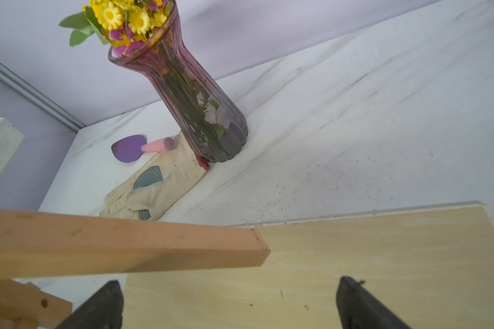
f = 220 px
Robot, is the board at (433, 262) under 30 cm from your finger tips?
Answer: yes
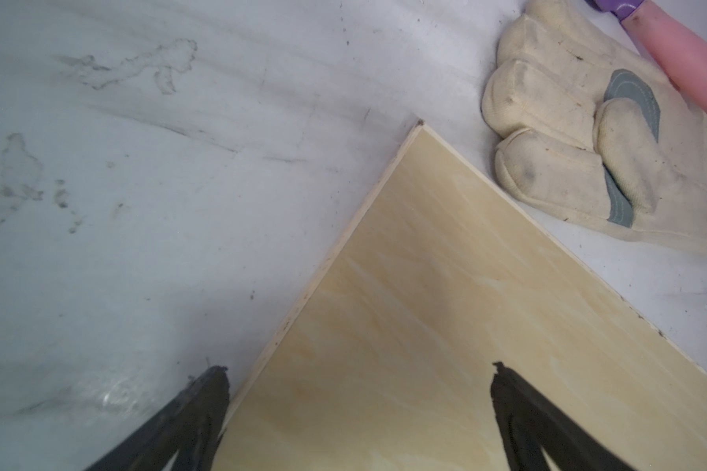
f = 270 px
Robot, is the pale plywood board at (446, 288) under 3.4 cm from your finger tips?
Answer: no
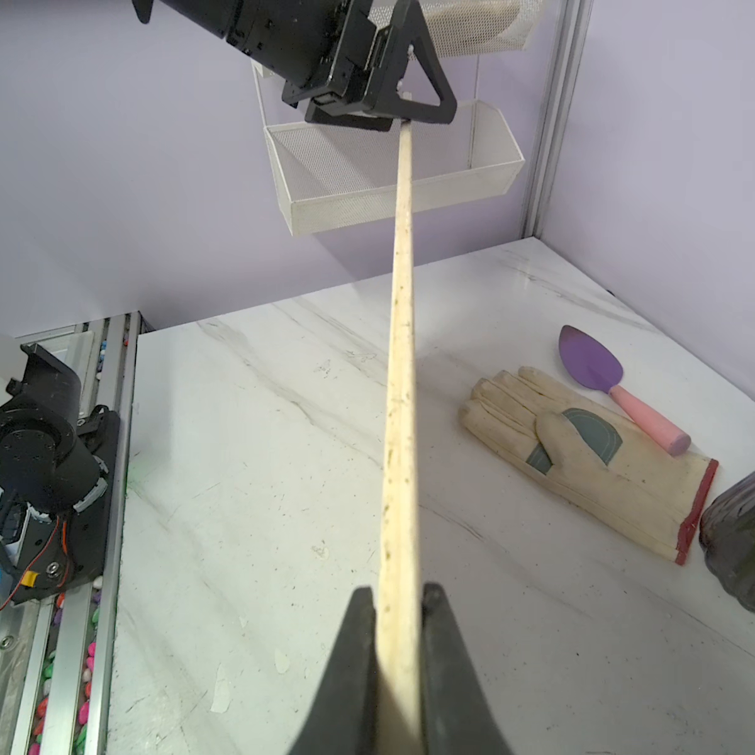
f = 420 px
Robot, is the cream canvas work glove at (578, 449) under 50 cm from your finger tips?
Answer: yes
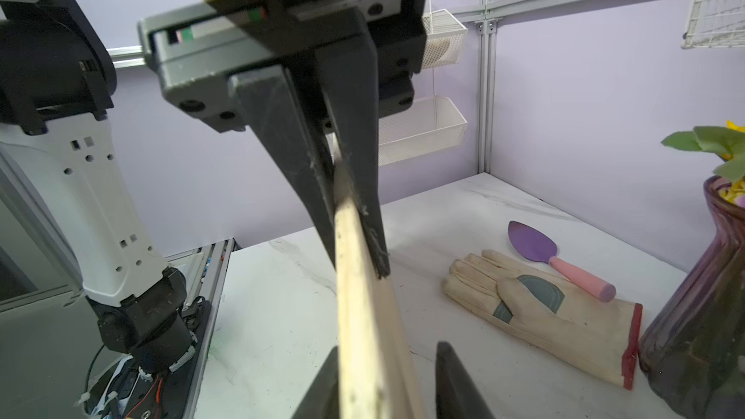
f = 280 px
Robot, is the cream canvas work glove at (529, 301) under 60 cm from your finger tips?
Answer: yes
